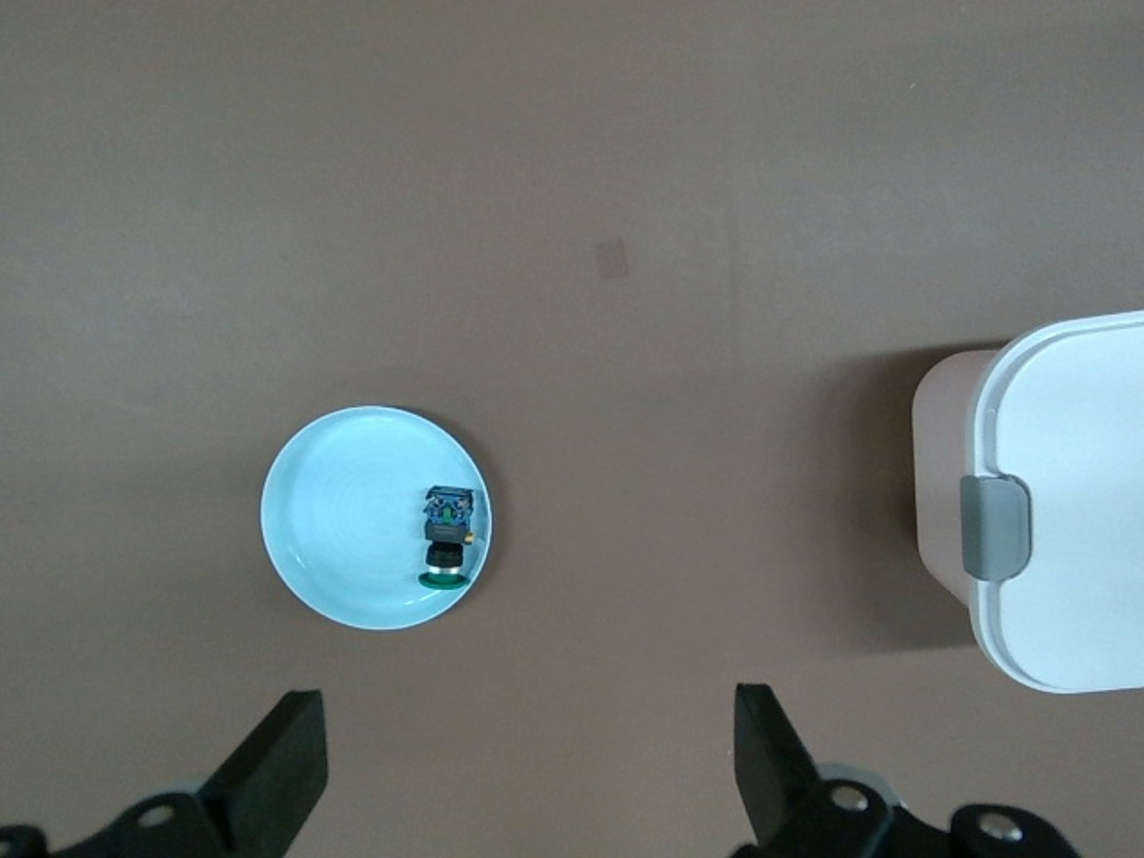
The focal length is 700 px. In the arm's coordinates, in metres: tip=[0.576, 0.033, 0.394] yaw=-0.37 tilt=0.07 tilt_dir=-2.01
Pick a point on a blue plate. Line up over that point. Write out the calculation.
Blue plate: pixel (351, 478)
Spot straight below the gripper: (567, 435)
Offset right in the picture: about -0.176 m
Offset up in the picture: about -0.031 m
Picture right, in the arm's axes = (cos(yaw), sin(yaw)) = (cos(-0.37), sin(-0.37)) = (0.932, -0.362)
Picture up, in the arm's axes = (-sin(yaw), cos(yaw)) = (0.362, 0.932)
Move = offset right * picture right + offset up * picture up = -0.176 * (0.932, -0.362) + (-0.031) * (0.362, 0.932) = (-0.175, 0.035) m
New position = tip + move = (0.576, 0.033) + (-0.175, 0.035) = (0.401, 0.068) m
Distance to move = sqrt((-0.175)^2 + 0.035^2) = 0.178 m
Lined up already (within 0.02 m)? 0.178 >= 0.02, so no
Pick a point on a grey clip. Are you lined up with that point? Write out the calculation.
Grey clip: pixel (994, 501)
Spot straight below the gripper: (567, 435)
Offset right in the picture: about 0.260 m
Offset up in the picture: about -0.023 m
Picture right, in the arm's axes = (cos(yaw), sin(yaw)) = (cos(-0.37), sin(-0.37)) = (0.932, -0.362)
Picture up, in the arm's axes = (-sin(yaw), cos(yaw)) = (0.362, 0.932)
Move = offset right * picture right + offset up * picture up = 0.260 * (0.932, -0.362) + (-0.023) * (0.362, 0.932) = (0.234, -0.116) m
New position = tip + move = (0.576, 0.033) + (0.234, -0.116) = (0.810, -0.083) m
Distance to move = sqrt(0.234^2 + (-0.116)^2) = 0.261 m
Lined up (within 0.02 m)? 0.261 >= 0.02, so no
